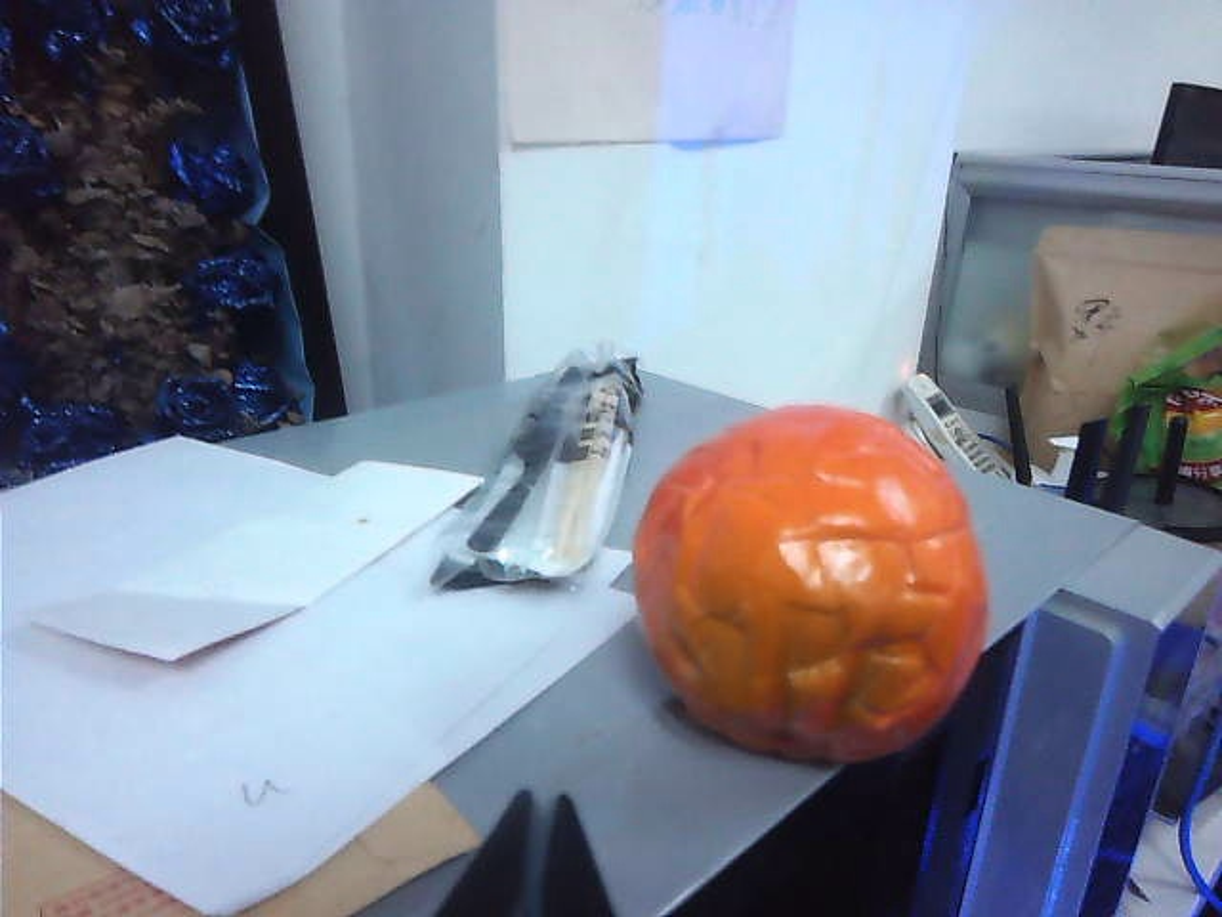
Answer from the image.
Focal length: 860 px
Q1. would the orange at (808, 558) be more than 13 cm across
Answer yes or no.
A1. no

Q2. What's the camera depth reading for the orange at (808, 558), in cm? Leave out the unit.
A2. 16.0

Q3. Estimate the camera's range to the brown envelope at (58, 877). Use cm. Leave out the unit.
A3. 15.3

